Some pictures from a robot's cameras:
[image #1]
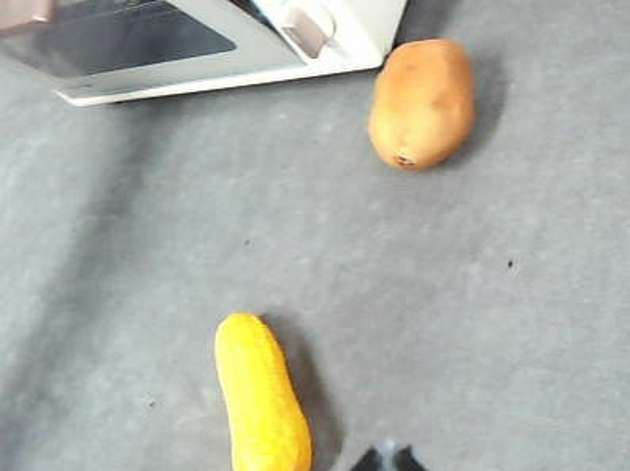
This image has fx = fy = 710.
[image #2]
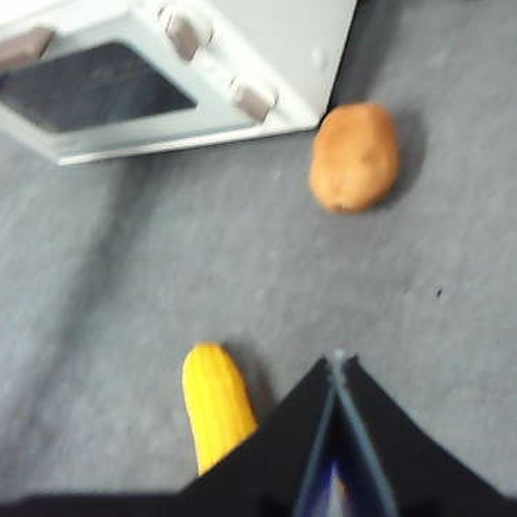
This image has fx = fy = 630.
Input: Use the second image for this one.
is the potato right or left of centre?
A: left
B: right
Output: B: right
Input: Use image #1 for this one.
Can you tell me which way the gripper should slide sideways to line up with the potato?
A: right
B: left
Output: A: right
